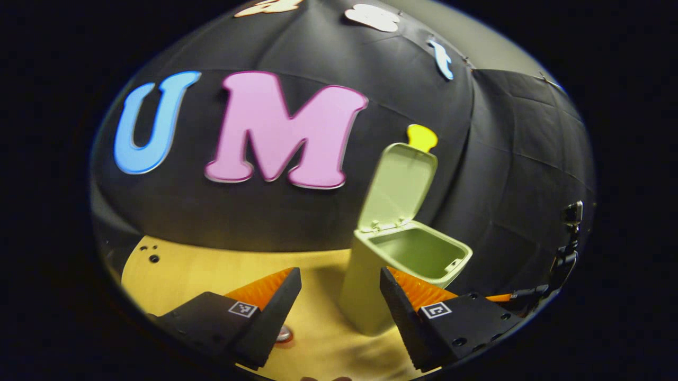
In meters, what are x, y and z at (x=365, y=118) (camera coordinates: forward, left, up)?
(0.399, -0.069, 0.232)

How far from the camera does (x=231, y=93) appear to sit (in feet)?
0.86

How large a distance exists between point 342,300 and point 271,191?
0.37 m

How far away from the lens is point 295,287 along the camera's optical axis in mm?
130

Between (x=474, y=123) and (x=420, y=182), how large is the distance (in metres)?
0.59

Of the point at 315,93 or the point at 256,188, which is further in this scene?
the point at 256,188

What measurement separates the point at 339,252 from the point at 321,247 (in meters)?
0.11

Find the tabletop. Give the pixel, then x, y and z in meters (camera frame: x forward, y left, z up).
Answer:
(212,270), at (0.374, 0.402, -0.266)

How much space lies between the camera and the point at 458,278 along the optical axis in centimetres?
58.6

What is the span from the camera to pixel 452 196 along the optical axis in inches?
27.63

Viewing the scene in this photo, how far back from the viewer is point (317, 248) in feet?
1.90

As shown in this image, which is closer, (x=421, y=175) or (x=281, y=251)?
(x=421, y=175)

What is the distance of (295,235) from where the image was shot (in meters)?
0.52

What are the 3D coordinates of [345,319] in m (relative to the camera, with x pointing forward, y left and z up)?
(0.331, -0.016, -0.361)

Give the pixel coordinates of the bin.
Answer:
[392, 261]

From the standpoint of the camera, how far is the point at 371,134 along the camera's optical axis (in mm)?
423

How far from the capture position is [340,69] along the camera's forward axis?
0.32 metres

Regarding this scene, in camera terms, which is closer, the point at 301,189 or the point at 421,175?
the point at 421,175

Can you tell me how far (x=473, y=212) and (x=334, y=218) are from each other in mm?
638
